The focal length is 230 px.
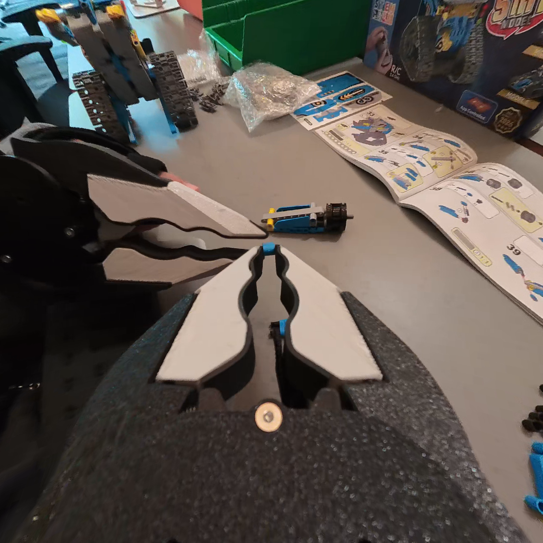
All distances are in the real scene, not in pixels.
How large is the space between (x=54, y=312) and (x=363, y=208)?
33.9 centimetres

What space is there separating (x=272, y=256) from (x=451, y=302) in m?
0.176

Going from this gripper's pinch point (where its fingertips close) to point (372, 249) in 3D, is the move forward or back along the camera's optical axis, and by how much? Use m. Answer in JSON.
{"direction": "forward", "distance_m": 0.094}

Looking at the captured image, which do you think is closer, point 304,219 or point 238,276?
point 238,276

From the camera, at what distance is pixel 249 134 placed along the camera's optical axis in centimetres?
37.0

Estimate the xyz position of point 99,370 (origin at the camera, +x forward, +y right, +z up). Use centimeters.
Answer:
(18.4, -13.9, -8.0)

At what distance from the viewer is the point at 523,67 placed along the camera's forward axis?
0.879 feet

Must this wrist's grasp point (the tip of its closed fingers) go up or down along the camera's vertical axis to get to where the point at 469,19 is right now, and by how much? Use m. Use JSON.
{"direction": "up", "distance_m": 0.303}

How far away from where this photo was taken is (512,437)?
0.160 metres

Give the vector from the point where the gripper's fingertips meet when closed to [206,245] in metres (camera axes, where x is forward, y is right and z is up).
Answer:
(0.115, -0.075, 0.015)

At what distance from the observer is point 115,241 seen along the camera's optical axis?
0.152 meters

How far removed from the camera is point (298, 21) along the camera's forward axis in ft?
1.242

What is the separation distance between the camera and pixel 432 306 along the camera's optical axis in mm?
210

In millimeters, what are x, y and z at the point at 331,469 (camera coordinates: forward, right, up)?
(44, 11, -38)

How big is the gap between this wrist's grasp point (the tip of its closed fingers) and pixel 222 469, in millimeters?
121

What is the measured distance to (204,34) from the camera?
0.470m

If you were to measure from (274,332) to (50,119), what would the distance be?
1.237m

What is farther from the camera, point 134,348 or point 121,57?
point 121,57

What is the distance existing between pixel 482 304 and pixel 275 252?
207 mm

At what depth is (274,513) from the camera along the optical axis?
0.039 m

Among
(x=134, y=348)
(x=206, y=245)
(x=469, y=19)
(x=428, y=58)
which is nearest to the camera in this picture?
(x=134, y=348)

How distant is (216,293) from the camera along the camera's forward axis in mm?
94

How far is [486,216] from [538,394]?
0.168 metres

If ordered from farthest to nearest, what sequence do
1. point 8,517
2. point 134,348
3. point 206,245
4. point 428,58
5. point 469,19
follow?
point 428,58
point 469,19
point 206,245
point 8,517
point 134,348

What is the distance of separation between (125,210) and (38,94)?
2885 millimetres

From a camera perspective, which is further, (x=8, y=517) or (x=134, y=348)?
(x=8, y=517)

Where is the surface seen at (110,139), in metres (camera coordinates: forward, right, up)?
(0.186, -0.132, 0.108)
